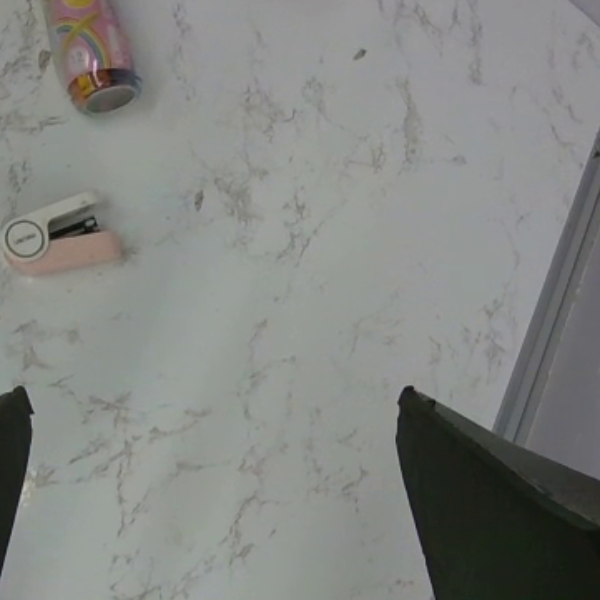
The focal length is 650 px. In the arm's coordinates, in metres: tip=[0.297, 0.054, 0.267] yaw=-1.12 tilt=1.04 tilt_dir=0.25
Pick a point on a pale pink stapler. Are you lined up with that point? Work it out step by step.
Pale pink stapler: at (54, 238)
Spot straight below the gripper: (73, 411)
Offset right in the image ≈ -0.016 m
Offset up in the image ≈ 0.098 m
Image right, in the arm's axes = (cos(yaw), sin(yaw)) = (cos(-1.12), sin(-1.12)) = (0.436, -0.900)
Image up, in the arm's axes = (-sin(yaw), cos(yaw)) = (0.900, 0.436)
Move = offset right × image right + offset up × image up = -0.016 × (0.436, -0.900) + 0.098 × (0.900, 0.436) = (0.081, 0.057) m
Goal = tip + move = (0.297, 0.054) + (0.081, 0.057) = (0.378, 0.111) m
Length of the move = √(0.081² + 0.057²) = 0.099 m
Lined up (within 0.02 m)? 0.099 ≥ 0.02, so no
